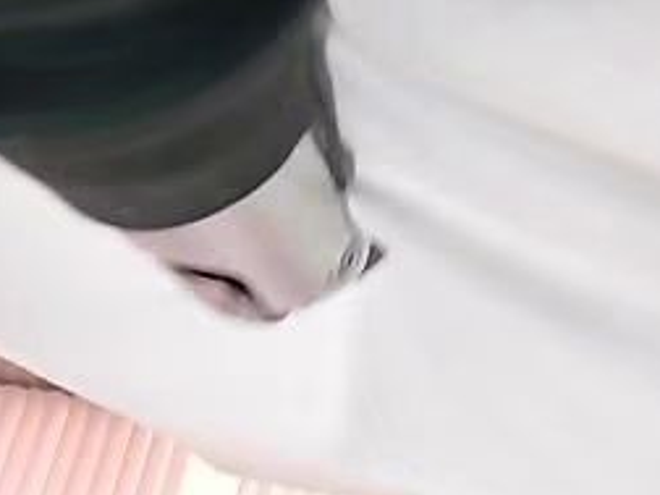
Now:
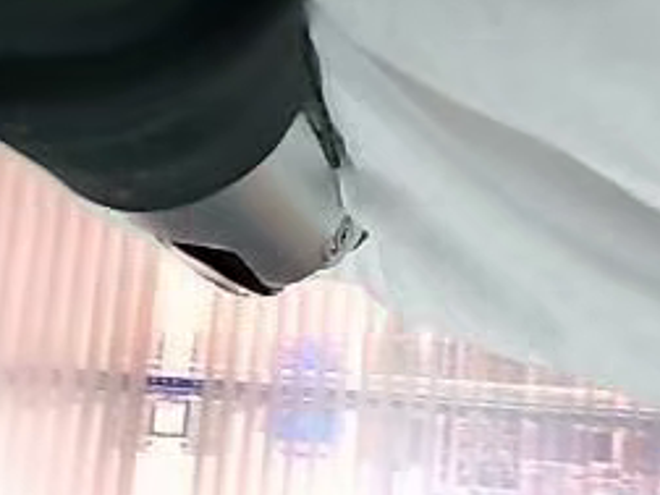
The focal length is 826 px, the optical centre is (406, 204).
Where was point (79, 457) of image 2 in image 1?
out of view
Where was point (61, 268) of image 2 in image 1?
out of view
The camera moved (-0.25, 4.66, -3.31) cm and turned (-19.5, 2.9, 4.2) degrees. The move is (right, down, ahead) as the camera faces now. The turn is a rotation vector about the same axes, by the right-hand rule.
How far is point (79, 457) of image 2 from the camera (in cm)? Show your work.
In image 1: out of view, so can't triangulate
Depth by eye ~ 161.2 cm
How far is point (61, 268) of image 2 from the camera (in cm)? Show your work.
In image 1: out of view, so can't triangulate
Depth by eye ~ 173.7 cm
